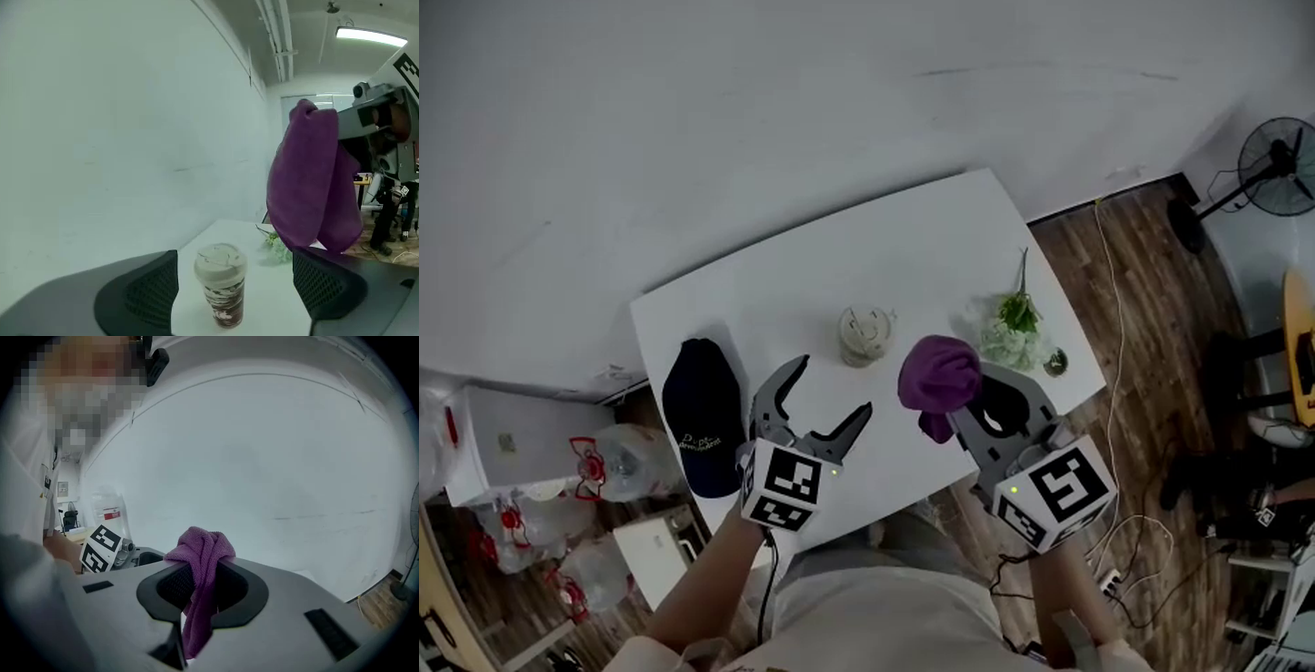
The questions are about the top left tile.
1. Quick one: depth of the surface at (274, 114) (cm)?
257.9
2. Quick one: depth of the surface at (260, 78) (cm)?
222.9
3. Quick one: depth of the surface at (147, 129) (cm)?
48.0
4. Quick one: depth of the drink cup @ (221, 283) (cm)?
15.9
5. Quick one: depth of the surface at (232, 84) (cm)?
113.1
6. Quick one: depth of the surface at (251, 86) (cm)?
164.5
